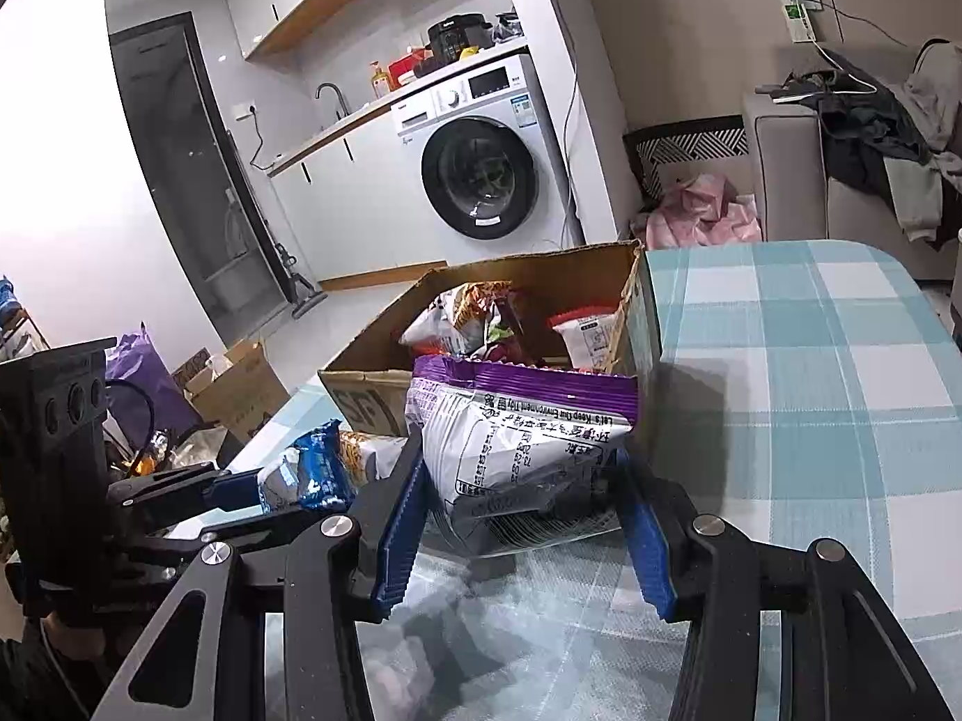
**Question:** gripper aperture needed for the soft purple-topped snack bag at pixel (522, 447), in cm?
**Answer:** 4.8 cm.

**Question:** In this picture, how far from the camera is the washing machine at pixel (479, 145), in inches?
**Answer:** 68.3 in.

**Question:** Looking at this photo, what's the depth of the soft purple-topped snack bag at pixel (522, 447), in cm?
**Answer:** 9.3 cm.

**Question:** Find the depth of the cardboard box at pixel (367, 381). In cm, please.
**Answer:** 26.9 cm.

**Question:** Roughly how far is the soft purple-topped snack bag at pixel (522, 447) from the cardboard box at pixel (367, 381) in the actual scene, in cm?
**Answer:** 20.3 cm.

